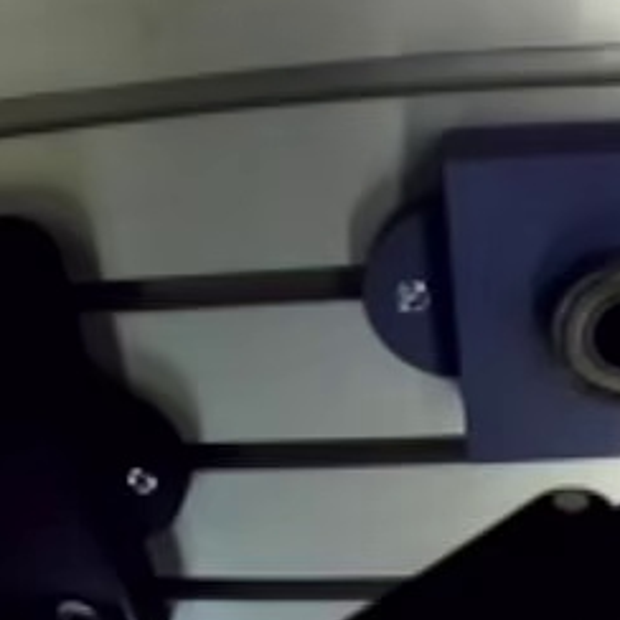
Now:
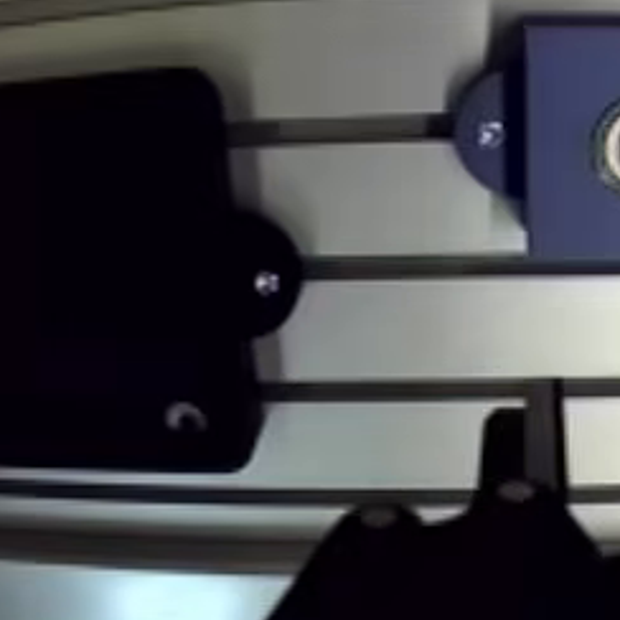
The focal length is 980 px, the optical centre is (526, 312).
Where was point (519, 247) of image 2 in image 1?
[461, 431]
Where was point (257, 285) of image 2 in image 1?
[131, 484]
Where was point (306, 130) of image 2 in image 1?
[174, 291]
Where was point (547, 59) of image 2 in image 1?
[477, 204]
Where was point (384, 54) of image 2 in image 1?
[262, 190]
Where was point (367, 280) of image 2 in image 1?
[273, 470]
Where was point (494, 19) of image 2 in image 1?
[409, 137]
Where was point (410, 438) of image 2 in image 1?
out of view
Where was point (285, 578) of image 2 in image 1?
out of view
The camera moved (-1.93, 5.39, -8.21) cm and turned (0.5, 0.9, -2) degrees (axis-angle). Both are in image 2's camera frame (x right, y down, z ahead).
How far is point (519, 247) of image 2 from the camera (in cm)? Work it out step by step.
Match in image 1: (461, 431)
Lens distortion: small
Corrected for the turn = (461, 431) rotated by (-0.5, -0.9, 2) degrees = (441, 437)
Parallax in y = 437 − 247 = 190 px
Pixels from centre = 437 − 312 = 125 px
Depth = (focal length × move down − pixels from centre × move ahead) / parallax = (980 × 5.39 − 125 × (-8.21)) / 190 = (5282.2 − (-1026.25)) / 190 = 6308.45 / 190 = 33.2 cm
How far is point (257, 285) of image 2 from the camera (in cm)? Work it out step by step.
Match in image 1: (131, 484)
Lens distortion: too large to triangulate
Estimated depth ≈ 32.7 cm
